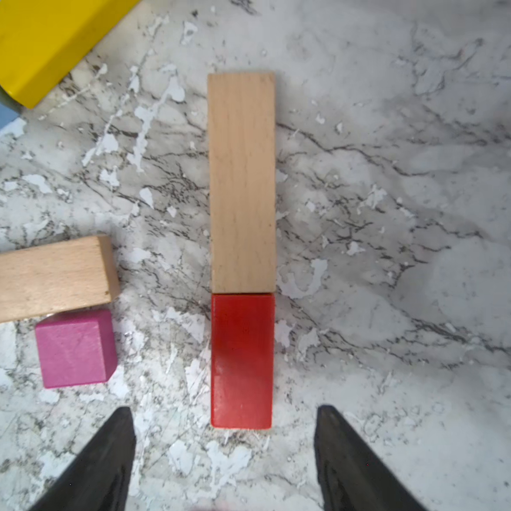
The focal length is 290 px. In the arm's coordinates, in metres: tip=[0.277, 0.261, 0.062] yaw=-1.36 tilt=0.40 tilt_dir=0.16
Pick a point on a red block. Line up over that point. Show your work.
Red block: at (242, 312)
Going straight down, the gripper lands at: (216, 369)
Error right in the picture ≈ 0.012 m
Error up in the picture ≈ 0.025 m
Picture right, in the arm's axes = (cos(yaw), sin(yaw)) = (cos(-1.36), sin(-1.36)) = (0.209, -0.978)
Picture up, in the arm's axes = (-sin(yaw), cos(yaw)) = (0.978, 0.209)
Move = error right × picture right + error up × picture up = 0.012 × (0.209, -0.978) + 0.025 × (0.978, 0.209) = (0.027, -0.007) m
New position = tip + move = (0.277, 0.261) + (0.027, -0.007) = (0.304, 0.254) m
Distance to move = √(0.027² + (-0.007)²) = 0.028 m
Lined up before moving (within 0.02 m)? 0.028 ≥ 0.02, so no
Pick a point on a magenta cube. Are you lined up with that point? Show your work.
Magenta cube: at (76, 343)
Going straight down, the gripper lands at: (216, 369)
Error right in the picture ≈ -0.064 m
Error up in the picture ≈ 0.011 m
Picture right, in the arm's axes = (cos(yaw), sin(yaw)) = (cos(-1.36), sin(-1.36)) = (0.209, -0.978)
Picture up, in the arm's axes = (-sin(yaw), cos(yaw)) = (0.978, 0.209)
Move = error right × picture right + error up × picture up = -0.064 × (0.209, -0.978) + 0.011 × (0.978, 0.209) = (-0.003, 0.065) m
New position = tip + move = (0.277, 0.261) + (-0.003, 0.065) = (0.274, 0.326) m
Distance to move = √((-0.003)² + 0.065²) = 0.065 m
Lined up (within 0.02 m)? 0.065 ≥ 0.02, so no
